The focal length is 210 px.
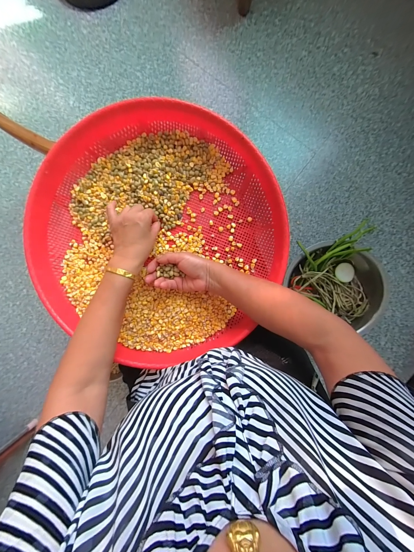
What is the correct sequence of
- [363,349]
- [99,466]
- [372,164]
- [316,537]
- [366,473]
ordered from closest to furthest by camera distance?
1. [316,537]
2. [366,473]
3. [99,466]
4. [363,349]
5. [372,164]

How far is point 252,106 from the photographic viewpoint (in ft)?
2.650

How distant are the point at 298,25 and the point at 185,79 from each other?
442 mm

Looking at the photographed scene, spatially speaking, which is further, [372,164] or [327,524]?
[372,164]

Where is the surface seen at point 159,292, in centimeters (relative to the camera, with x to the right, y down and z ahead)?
(-9.7, 3.4, 43.6)

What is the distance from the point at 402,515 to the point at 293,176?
34.71 inches

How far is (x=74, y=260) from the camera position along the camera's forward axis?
444 millimetres

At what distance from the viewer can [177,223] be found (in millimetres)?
437

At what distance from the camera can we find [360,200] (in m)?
0.791

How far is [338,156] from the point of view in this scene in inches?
31.12

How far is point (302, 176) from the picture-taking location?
81.2cm

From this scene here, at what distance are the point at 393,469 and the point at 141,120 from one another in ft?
1.869

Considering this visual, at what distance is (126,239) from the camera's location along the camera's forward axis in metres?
0.358

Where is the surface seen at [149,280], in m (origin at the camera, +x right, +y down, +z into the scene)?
(-0.106, 0.008, 0.393)

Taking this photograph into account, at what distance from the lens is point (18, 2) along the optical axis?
2.737ft

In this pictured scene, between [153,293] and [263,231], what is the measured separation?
253 millimetres

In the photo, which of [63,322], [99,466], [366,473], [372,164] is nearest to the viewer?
[366,473]

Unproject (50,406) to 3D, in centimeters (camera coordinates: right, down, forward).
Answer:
(-19.4, 16.2, 26.5)

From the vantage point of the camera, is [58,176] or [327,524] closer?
[327,524]

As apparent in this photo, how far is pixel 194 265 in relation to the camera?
14.91 inches

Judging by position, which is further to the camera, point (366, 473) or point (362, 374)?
point (362, 374)

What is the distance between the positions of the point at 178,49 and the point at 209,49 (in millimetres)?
119

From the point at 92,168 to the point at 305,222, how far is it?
0.728 meters
